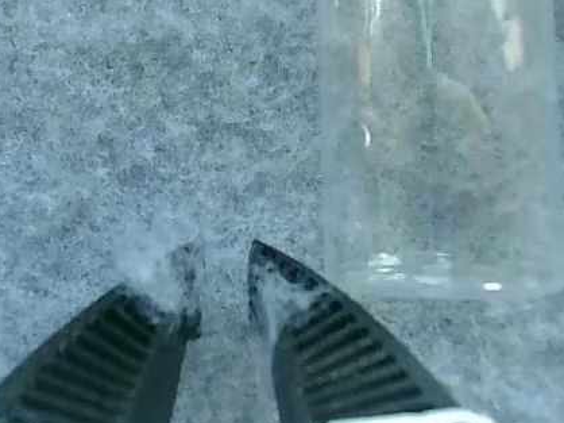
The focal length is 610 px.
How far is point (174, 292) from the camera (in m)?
0.11
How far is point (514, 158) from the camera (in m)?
0.13
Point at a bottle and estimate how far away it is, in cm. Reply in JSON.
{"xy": [444, 206], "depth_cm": 13.1}
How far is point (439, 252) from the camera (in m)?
0.13
